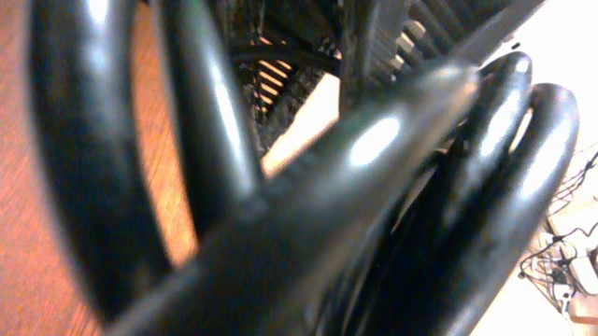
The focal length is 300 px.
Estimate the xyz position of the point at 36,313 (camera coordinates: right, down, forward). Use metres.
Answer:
(-0.283, 0.156, 0.324)

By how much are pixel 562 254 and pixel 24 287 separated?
170.5cm

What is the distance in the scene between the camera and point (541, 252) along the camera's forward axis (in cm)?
128.1

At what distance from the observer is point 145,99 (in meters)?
0.488

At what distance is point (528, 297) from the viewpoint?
118.2 cm

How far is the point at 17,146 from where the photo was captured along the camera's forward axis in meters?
0.424

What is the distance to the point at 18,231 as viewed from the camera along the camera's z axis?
0.365 meters

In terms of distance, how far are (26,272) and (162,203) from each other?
0.523 feet

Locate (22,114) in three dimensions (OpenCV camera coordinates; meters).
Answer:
(-0.415, -0.082, 0.451)

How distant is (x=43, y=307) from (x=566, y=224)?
5.734 feet

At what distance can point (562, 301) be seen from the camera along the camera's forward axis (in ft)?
3.888

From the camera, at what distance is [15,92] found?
470 millimetres

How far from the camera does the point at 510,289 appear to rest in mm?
1197

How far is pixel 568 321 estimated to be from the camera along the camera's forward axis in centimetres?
115.0

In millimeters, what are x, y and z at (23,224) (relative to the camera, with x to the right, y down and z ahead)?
(-339, 69, 370)

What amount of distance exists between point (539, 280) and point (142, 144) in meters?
1.522
